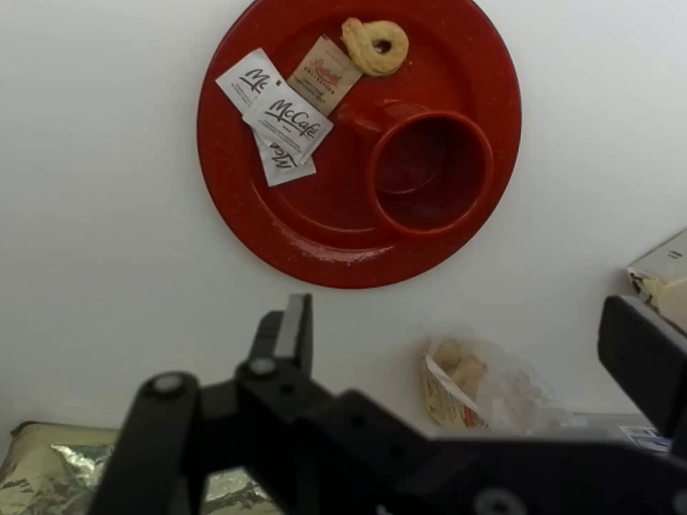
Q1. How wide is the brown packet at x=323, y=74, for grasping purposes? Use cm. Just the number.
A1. 4.2

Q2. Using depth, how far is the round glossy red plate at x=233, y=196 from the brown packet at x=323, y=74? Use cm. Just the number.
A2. 11.9

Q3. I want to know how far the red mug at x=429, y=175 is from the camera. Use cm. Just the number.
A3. 45.2

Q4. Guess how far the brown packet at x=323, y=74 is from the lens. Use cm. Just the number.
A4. 40.6

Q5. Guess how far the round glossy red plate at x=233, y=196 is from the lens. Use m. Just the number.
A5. 0.424

